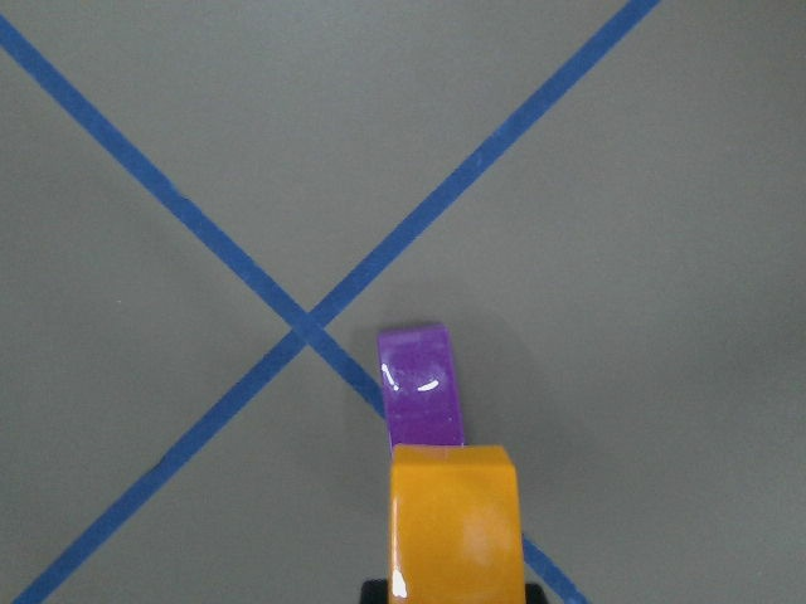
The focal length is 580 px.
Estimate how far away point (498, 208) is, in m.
0.266
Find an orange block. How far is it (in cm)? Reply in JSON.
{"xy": [455, 515], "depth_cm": 14.1}
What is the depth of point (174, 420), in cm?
27.0
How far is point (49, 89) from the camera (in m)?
0.256
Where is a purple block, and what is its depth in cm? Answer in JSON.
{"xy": [416, 357], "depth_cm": 24.8}
